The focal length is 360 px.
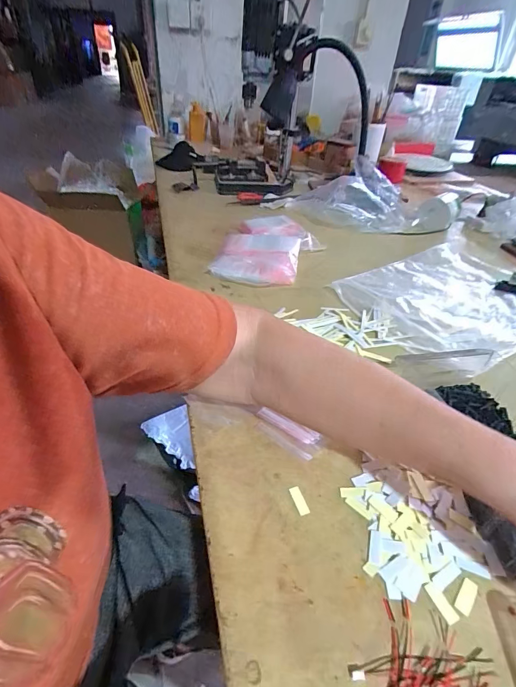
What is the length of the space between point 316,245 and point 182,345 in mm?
609

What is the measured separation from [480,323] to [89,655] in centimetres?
66.5

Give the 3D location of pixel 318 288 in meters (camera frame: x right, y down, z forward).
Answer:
(0.114, -0.103, 0.673)

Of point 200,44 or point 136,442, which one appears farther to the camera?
point 200,44

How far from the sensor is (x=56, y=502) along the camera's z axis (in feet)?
0.81

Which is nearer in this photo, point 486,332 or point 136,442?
point 486,332

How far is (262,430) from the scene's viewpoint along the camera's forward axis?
410 millimetres

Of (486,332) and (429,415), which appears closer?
(429,415)

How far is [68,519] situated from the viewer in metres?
0.26

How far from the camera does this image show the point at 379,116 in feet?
4.89

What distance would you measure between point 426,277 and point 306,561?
24.11 inches

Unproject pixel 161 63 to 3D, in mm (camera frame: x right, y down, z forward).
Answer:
(-463, -1339, 1709)

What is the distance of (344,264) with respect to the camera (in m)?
0.88

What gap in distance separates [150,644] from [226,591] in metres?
0.28

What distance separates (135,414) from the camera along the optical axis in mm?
1251

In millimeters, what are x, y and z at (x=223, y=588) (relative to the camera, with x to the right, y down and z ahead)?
(-28, 196, 287)

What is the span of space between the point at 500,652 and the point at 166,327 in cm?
34.3

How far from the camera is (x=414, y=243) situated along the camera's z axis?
3.012ft

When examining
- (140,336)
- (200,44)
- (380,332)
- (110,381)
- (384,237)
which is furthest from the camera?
(200,44)

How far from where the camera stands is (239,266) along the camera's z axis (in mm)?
672

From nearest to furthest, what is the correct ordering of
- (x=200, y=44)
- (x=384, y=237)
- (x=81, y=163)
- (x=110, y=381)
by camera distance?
(x=110, y=381)
(x=384, y=237)
(x=200, y=44)
(x=81, y=163)

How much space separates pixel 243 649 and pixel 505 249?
971 millimetres

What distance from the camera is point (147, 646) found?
45.7cm
